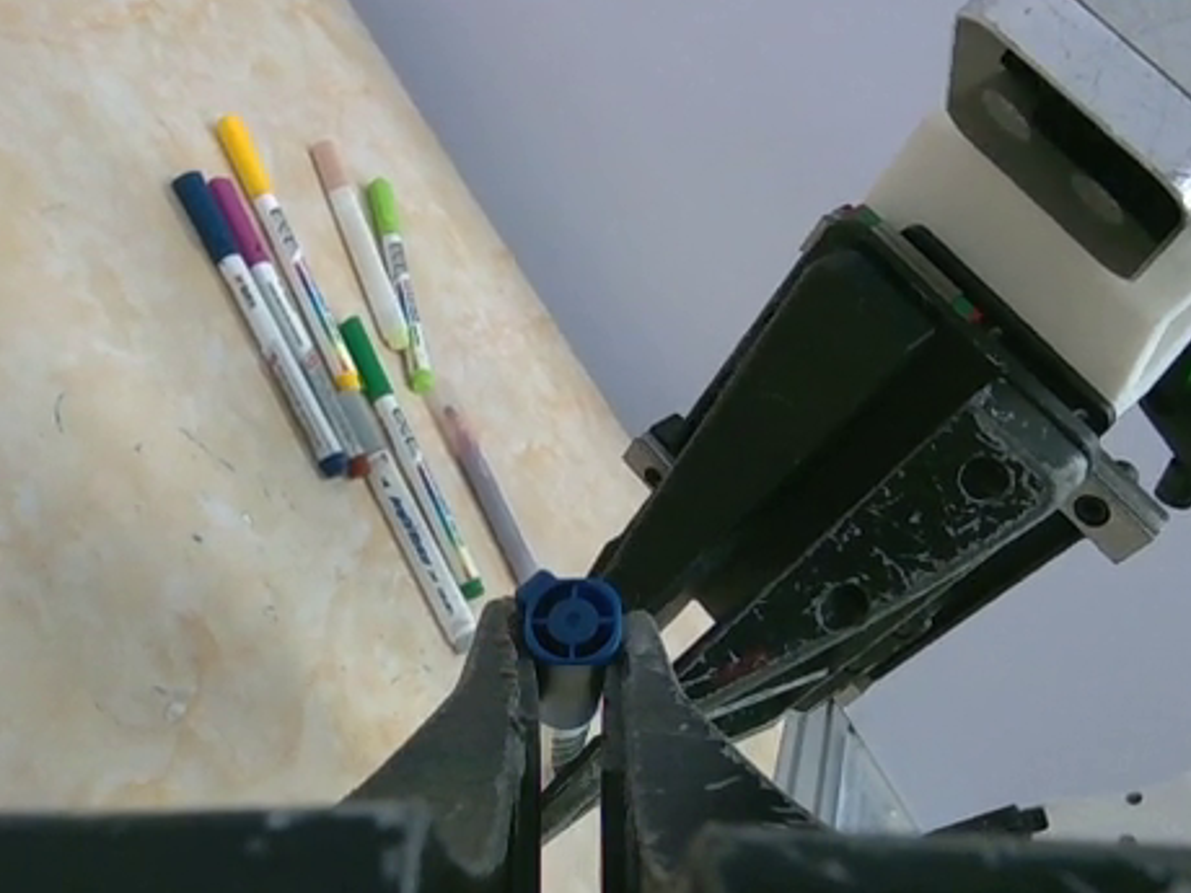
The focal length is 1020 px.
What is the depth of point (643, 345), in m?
0.741
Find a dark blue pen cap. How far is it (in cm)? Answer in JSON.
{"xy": [192, 190], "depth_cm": 41.2}
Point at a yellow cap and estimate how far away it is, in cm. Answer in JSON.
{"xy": [234, 135], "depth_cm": 45.7}
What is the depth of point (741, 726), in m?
0.219
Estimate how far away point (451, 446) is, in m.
0.502
